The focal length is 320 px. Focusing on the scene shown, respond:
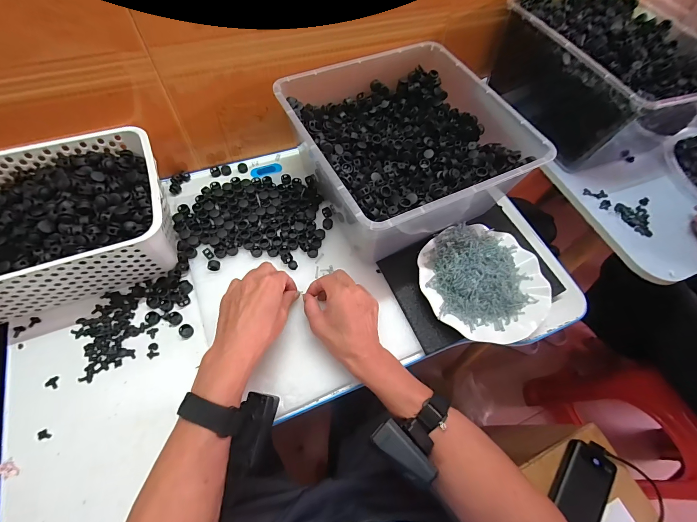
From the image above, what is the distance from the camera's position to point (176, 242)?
0.49 m

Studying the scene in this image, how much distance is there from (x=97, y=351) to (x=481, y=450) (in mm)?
483

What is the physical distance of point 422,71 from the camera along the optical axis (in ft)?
1.85

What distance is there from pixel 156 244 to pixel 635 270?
670 mm

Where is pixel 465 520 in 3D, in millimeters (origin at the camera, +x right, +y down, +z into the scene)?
(117, 262, 327)

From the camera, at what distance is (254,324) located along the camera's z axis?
14.08 inches

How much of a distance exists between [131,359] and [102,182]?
9.41 inches

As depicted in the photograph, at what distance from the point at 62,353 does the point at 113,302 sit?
82 mm

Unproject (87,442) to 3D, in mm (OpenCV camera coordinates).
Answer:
(-308, 214, 382)

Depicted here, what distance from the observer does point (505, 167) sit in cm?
45.5

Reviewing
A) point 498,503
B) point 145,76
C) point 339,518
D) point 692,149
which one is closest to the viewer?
point 498,503

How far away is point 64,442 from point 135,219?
10.84 inches

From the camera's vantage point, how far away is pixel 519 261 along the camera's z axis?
1.634 feet

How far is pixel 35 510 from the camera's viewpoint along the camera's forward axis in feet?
1.13

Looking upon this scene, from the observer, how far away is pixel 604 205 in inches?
20.57

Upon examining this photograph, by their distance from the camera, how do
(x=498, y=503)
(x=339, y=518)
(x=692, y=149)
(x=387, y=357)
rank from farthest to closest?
(x=692, y=149) > (x=339, y=518) > (x=387, y=357) > (x=498, y=503)

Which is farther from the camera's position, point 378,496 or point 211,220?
point 211,220

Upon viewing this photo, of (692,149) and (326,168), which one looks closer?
(326,168)

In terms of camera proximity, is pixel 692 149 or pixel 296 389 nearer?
pixel 296 389

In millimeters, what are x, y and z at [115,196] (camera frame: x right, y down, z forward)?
(-303, -84, 421)

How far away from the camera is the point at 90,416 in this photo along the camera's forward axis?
1.297 feet

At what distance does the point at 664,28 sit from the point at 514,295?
0.58 m

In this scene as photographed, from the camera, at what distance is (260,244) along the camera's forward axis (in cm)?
50.4
